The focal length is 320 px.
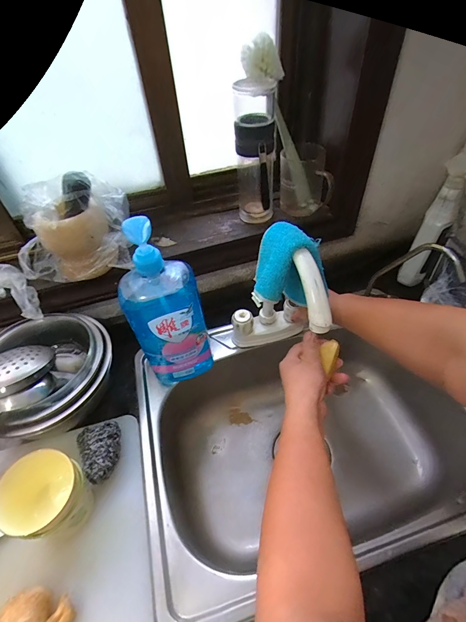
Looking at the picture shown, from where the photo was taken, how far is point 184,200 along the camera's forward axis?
62.5 cm

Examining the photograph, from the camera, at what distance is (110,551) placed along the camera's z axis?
0.392 metres

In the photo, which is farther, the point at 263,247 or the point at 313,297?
the point at 263,247

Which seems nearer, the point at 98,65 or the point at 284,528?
the point at 284,528

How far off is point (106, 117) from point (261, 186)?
0.299m

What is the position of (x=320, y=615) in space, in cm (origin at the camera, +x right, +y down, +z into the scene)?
(5.4, 18.9, 19.6)

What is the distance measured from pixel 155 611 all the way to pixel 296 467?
0.257 m

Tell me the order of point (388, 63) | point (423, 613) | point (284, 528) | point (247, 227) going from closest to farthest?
1. point (284, 528)
2. point (423, 613)
3. point (388, 63)
4. point (247, 227)

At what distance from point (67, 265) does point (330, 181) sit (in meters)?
0.480

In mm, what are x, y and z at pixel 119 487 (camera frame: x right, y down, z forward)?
(-157, 243, 435)

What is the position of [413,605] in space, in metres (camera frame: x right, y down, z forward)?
(0.202, 0.329, 0.352)

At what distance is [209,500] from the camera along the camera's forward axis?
540mm

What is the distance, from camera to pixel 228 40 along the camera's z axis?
20.17 inches

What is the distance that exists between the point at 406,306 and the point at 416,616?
340 mm

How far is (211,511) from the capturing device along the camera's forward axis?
20.68 inches

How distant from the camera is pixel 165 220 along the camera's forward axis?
0.630 metres

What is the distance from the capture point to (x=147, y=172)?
604mm

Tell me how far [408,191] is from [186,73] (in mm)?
522

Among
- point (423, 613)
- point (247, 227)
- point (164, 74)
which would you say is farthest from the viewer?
point (247, 227)

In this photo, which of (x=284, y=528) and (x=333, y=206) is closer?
(x=284, y=528)

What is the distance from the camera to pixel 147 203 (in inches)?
24.00

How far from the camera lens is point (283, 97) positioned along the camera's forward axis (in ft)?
2.009

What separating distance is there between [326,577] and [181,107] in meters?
0.783
